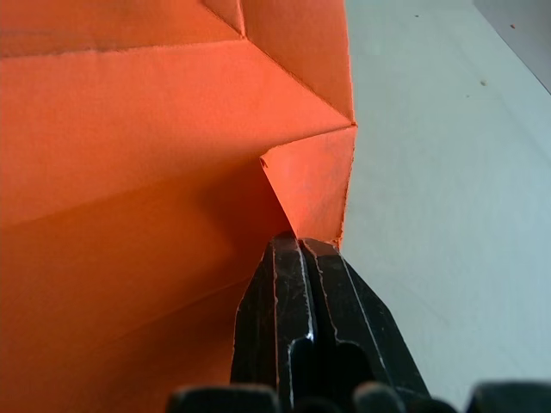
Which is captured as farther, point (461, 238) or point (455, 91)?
point (455, 91)

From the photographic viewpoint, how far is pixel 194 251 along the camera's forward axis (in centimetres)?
9.7

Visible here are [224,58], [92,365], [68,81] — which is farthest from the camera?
[224,58]

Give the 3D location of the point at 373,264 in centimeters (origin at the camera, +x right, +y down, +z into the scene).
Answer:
(3.4, 2.1, 11.6)

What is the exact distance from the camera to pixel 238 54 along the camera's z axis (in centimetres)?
13.4

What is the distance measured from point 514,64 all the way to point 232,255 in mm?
217

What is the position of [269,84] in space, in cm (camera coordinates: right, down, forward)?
(-0.2, -4.7, 13.1)

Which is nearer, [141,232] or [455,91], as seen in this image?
[141,232]

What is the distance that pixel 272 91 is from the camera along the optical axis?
0.424 ft

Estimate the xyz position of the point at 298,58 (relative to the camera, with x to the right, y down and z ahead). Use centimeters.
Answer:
(0.9, -5.9, 13.5)

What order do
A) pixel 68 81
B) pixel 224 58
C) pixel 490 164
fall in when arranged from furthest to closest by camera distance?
pixel 490 164 > pixel 224 58 > pixel 68 81

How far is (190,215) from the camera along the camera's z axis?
3.99 inches

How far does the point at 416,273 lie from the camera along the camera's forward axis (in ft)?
0.395

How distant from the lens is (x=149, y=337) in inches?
3.34

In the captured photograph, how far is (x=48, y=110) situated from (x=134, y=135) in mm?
26

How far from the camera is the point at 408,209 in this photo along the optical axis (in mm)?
133

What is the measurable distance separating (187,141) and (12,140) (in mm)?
50

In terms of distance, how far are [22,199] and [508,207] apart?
7.32 inches

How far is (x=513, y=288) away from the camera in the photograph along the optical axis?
12.8 centimetres

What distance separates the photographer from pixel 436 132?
16.2 cm

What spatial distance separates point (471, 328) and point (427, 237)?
0.035 m

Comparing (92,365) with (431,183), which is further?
(431,183)

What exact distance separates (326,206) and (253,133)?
3.6 cm
